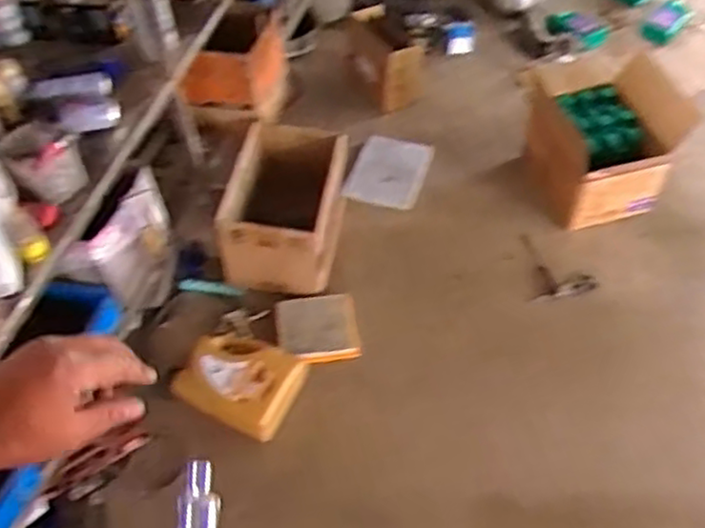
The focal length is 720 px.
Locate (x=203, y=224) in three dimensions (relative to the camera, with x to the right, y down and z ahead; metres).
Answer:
(-0.421, -0.112, 2.038)

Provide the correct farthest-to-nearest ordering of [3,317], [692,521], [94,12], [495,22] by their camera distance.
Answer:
1. [495,22]
2. [94,12]
3. [692,521]
4. [3,317]

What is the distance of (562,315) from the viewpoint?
195.2 cm

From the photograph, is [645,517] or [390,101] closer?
[645,517]

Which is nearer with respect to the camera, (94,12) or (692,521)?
(692,521)

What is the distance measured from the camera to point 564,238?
2.093 m

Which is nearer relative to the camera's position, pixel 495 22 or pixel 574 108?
pixel 574 108

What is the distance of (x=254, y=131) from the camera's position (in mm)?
2022

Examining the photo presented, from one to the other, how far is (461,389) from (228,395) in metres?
0.595

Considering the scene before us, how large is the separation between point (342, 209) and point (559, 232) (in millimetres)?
631

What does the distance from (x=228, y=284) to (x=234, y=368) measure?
0.290 meters

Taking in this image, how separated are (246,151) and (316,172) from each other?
0.219 meters

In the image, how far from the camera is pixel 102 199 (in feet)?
5.276

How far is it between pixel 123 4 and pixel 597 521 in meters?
1.619

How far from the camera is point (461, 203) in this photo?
2.119 m

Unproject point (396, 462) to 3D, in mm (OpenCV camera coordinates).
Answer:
(108, 490, 1775)

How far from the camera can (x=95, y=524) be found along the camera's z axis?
62.65 inches

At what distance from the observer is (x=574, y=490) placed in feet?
5.450

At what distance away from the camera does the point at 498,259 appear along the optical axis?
6.630ft

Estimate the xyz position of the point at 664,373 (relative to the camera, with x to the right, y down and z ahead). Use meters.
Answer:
(0.793, 0.278, 1.832)

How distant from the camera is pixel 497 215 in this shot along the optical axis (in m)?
2.099

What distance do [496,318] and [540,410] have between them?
0.905 ft

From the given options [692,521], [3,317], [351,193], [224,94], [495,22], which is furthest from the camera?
[495,22]
